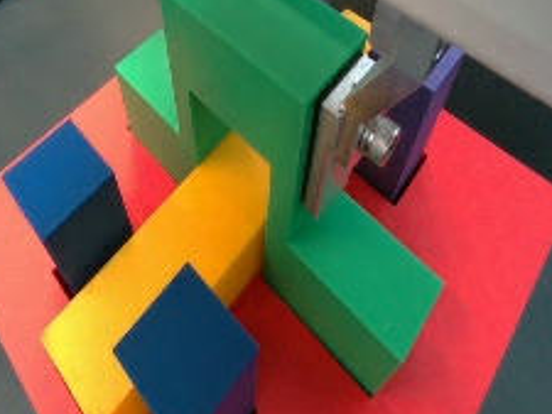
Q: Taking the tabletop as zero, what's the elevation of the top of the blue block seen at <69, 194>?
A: around 4.2 inches
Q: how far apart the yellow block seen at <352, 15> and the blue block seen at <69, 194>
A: around 6.5 inches
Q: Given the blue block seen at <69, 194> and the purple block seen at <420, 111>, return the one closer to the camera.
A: the blue block
